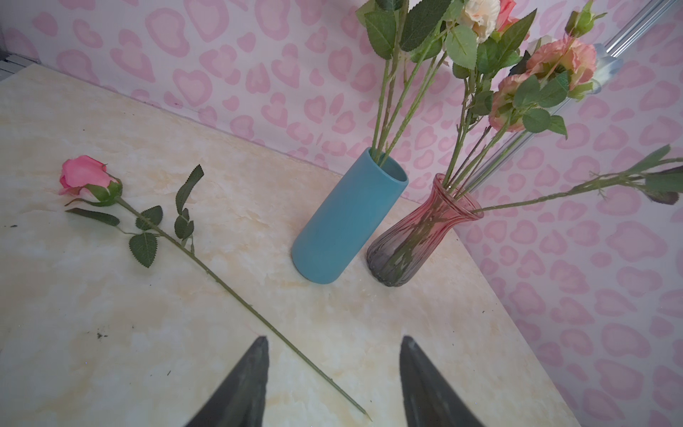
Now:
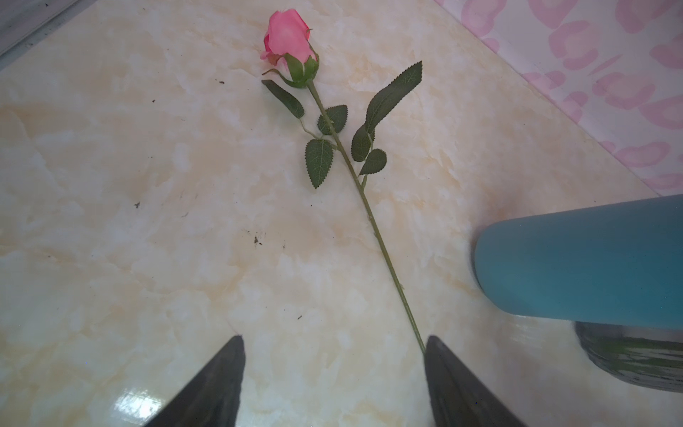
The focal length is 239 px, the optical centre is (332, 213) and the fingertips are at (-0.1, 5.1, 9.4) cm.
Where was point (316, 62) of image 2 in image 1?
[118, 184]
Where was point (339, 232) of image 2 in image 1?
[184, 293]
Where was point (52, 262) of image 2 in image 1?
out of view
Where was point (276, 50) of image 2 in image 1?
[76, 184]
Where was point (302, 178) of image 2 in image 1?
[134, 268]
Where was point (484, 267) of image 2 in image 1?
[302, 262]
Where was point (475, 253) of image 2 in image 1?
[293, 259]
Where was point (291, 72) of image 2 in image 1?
[96, 196]
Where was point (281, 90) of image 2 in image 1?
[90, 212]
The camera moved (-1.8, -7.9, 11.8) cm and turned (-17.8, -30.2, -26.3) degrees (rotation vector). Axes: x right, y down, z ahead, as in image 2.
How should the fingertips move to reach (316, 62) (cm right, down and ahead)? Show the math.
Match in image 1: (118, 184)
Lens distortion: small
Corrected for the turn = (118, 184) rotated by (17.8, 30.2, 26.3) degrees = (311, 64)
Disparity in x = 311 - 316 = -5 px, too small to triangulate
Depth by eye: about 23.3 cm
Right of the camera: about -1.6 cm
Down from the camera: about -13.7 cm
Offset = (right, down, depth) - fingertips = (-1.6, -13.7, 23.3) - (-0.1, 5.1, 9.4) = (-1.5, -18.8, 13.9) cm
Between the fingers? no
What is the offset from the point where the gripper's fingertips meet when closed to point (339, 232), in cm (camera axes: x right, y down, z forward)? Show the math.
Match in image 1: (184, 293)
Lens distortion: small, but non-square pixels can throw off triangulation
Depth by eye: about 24.0 cm
Right of the camera = (x - centre x) * depth / focal length = (339 - 332) * 24.0 / 239 = 0.7 cm
Down from the camera = (y - centre y) * depth / focal length = (232 - 213) * 24.0 / 239 = 1.9 cm
Offset = (right, down, depth) - fingertips = (0.7, 1.9, 24.0) - (-0.1, 5.1, 9.4) = (0.8, -3.2, 14.6) cm
Between the fingers? no
